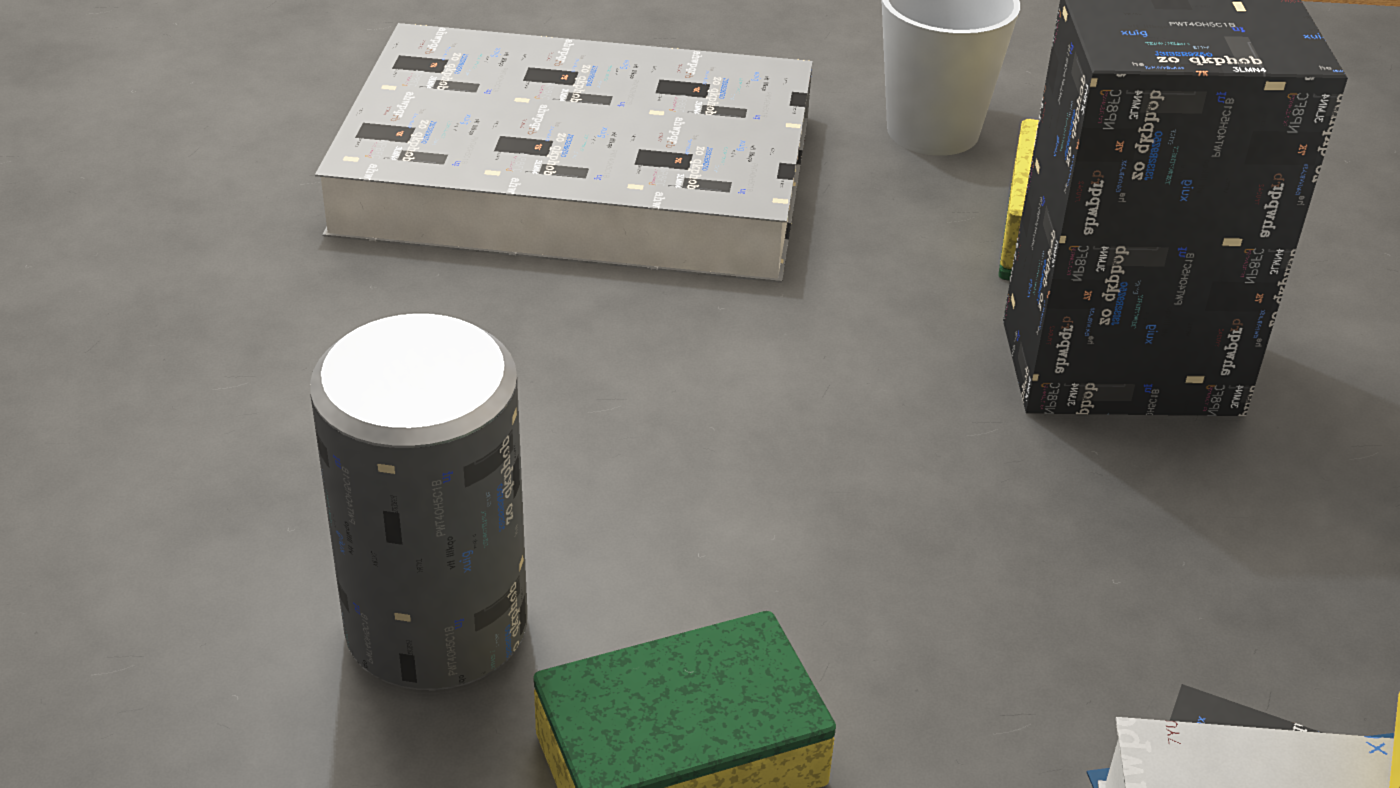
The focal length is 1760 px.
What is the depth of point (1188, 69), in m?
0.647
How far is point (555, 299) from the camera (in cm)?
80.1
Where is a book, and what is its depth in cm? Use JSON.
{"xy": [573, 152], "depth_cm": 83.3}
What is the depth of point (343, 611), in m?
0.617
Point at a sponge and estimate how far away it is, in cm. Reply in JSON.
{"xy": [688, 713], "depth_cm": 57.7}
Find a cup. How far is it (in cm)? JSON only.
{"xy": [942, 69], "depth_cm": 86.7}
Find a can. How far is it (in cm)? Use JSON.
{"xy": [424, 498], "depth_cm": 55.9}
